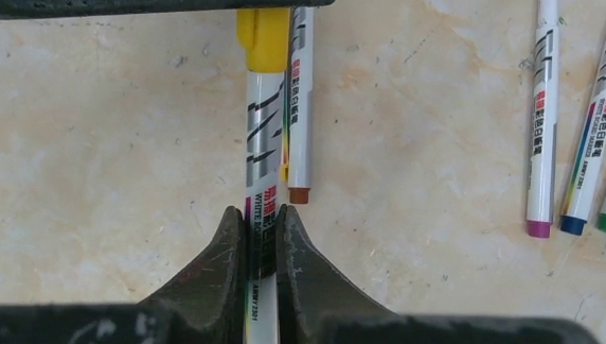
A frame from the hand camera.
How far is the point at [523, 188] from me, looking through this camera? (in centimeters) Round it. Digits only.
23

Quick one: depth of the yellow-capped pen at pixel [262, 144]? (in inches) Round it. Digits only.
5

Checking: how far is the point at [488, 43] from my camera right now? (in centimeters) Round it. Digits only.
23

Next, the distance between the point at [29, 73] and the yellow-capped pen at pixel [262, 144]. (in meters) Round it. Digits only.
0.15

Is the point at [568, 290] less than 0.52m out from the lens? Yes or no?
yes

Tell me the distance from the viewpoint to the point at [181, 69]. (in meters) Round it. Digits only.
0.22

